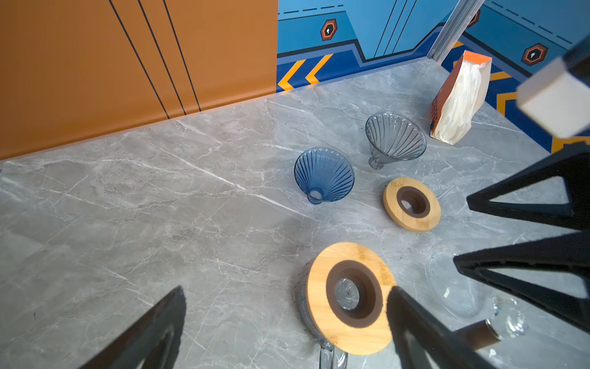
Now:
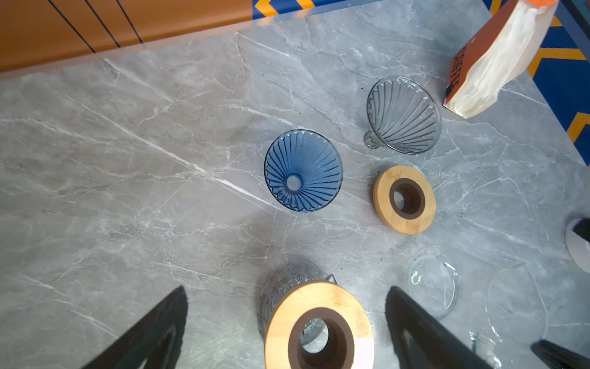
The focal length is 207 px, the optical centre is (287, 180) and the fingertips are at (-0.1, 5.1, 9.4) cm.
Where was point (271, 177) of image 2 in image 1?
[299, 186]
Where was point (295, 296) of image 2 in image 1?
[327, 251]
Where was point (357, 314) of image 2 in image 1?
[380, 266]
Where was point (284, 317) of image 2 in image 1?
[320, 266]
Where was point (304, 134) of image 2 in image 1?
[321, 150]
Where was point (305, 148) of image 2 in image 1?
[322, 161]
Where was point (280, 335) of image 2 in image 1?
[318, 280]
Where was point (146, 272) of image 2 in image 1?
[199, 267]
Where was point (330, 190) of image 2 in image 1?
[346, 189]
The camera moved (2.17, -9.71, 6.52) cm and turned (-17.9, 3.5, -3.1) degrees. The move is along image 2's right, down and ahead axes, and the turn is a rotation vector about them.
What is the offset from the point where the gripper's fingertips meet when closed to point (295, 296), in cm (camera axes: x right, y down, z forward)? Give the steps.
In image 1: (327, 251)
Lens distortion: small
With the camera's turn undone = (327, 251) rotated by (17.9, -3.5, 3.1) degrees = (310, 185)
Parallax in y = 185 − 296 = -111 px
Pixels from centre = 185 − 180 = 5 px
Depth = (focal length × move down − pixels from centre × move ahead) ÷ parallax = (207 × (-9.71) − 5 × 6.52) ÷ (-111) = (-2009.97 − 32.6) ÷ (-111) = -2042.57 ÷ (-111) = 18.4 cm
Right of the camera ≈ 0.7 cm
Down from the camera ≈ 9.6 cm
From the fingertips = (right, down, depth) − fingertips = (0.7, 9.6, 18.4) − (-0.1, 5.1, 9.4) = (0.8, 4.5, 9.0) cm
If I closed now, would that point be between the fingertips? no
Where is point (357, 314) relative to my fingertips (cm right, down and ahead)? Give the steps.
In image 1: (380, 266)
Lens distortion: small
With the camera's turn undone = (380, 266) rotated by (17.9, -3.5, 3.1) degrees = (356, 200)
Parallax in y = 200 − 314 = -114 px
Pixels from centre = 200 − 180 = 20 px
Depth = (focal length × move down − pixels from centre × move ahead) ÷ parallax = (207 × (-9.71) − 20 × 6.52) ÷ (-114) = (-2009.97 − 130.4) ÷ (-114) = -2140.37 ÷ (-114) = 18.8 cm
Right of the camera ≈ 6.4 cm
Down from the camera ≈ 11.4 cm
From the fingertips = (right, down, depth) − fingertips = (6.4, 11.4, 18.8) − (-0.1, 5.1, 9.4) = (6.5, 6.3, 9.4) cm
If I closed now, would that point be between the fingertips? no
